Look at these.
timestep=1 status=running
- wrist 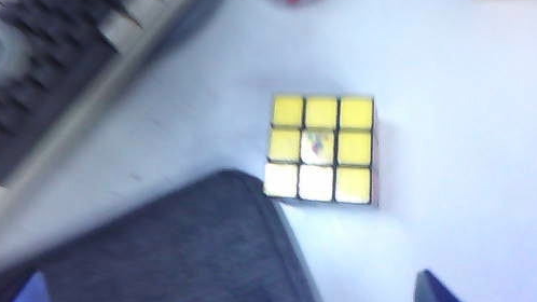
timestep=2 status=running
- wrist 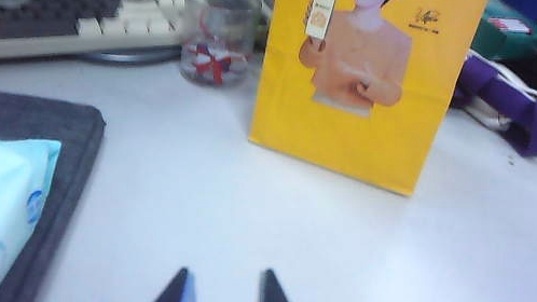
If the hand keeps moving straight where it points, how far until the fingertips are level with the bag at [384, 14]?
276 millimeters
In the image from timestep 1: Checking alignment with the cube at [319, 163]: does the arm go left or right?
right
